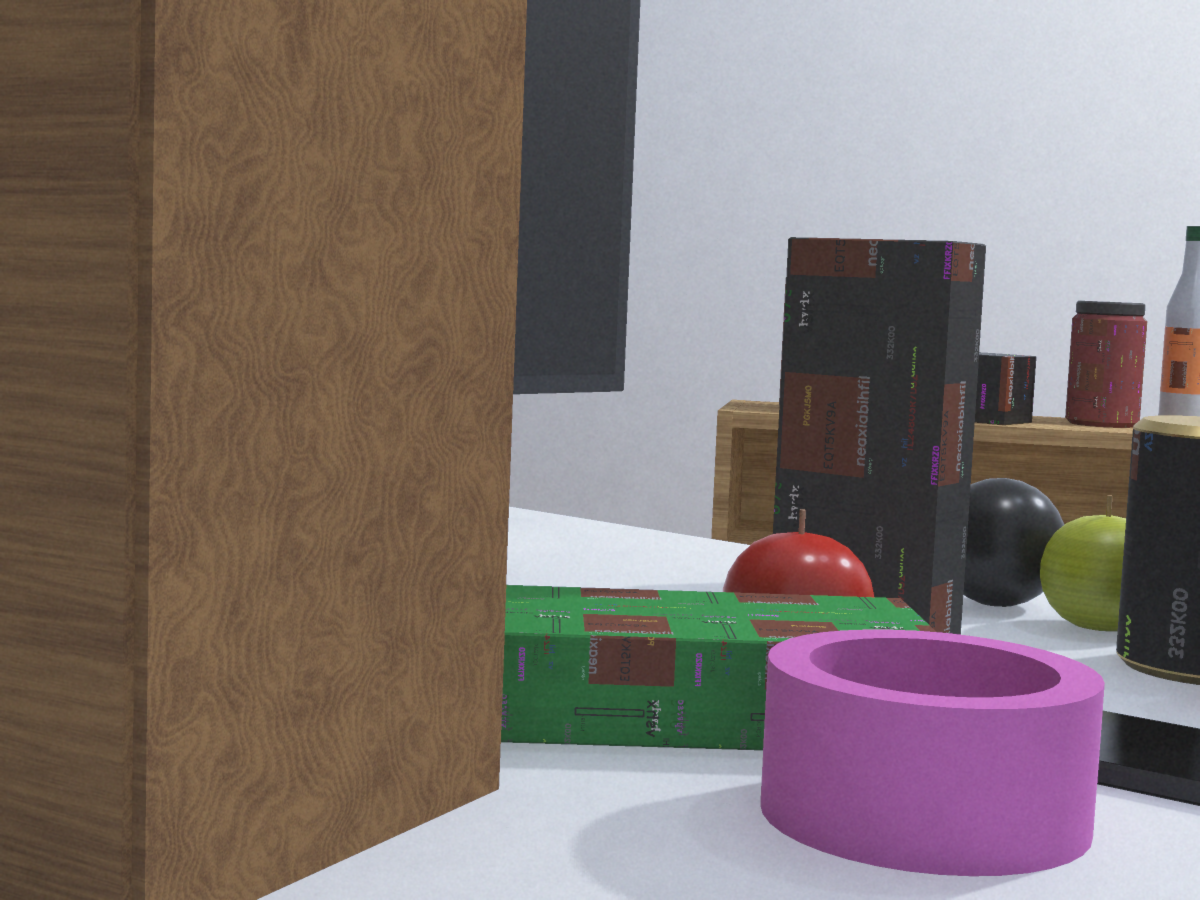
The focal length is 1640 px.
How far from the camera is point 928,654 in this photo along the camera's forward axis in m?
0.544

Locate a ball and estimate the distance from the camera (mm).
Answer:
(1007,541), 822 mm

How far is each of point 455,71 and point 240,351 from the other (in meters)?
0.117

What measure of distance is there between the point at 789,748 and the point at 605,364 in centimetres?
57.7

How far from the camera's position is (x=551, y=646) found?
56.9 cm

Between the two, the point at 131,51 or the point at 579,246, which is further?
the point at 579,246

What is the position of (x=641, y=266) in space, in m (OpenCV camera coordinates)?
(0.082, -0.363, 3.255)

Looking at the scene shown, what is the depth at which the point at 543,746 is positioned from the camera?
57.0 centimetres

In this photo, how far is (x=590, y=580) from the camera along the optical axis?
0.882 m

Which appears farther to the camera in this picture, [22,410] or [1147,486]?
[1147,486]

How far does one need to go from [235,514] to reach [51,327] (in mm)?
62

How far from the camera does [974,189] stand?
313.3cm

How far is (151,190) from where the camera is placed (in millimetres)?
370

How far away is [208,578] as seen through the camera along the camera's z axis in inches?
15.63

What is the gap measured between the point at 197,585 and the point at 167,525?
0.74 inches

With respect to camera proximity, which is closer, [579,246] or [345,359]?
[345,359]

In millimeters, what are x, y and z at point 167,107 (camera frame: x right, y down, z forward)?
(-98, -77, 372)

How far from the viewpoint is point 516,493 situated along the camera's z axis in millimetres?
3344
